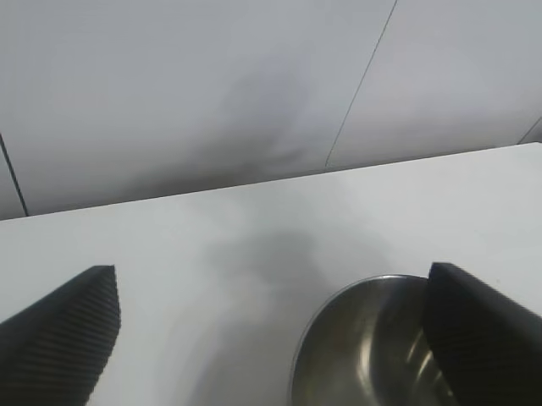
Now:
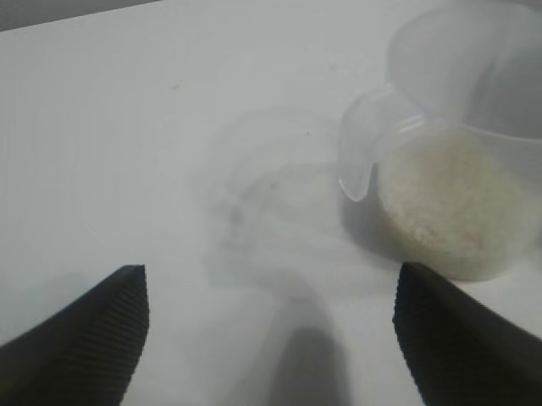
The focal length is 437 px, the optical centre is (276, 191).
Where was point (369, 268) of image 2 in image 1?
out of view
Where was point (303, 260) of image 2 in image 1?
out of view
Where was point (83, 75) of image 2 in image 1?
out of view
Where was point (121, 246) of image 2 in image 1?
out of view
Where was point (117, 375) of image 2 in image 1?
on the gripper
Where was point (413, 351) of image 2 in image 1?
on the gripper
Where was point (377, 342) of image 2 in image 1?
out of view
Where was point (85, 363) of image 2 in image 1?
on the gripper
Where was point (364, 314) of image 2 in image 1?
out of view
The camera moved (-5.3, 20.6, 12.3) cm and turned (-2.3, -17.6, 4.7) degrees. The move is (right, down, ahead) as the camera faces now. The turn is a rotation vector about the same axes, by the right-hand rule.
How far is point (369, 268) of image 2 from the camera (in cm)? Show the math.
Match in image 1: out of view, so can't triangulate
Estimated depth ≈ 17.9 cm
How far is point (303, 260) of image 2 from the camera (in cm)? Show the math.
Match in image 1: out of view, so can't triangulate
Estimated depth ≈ 18.5 cm
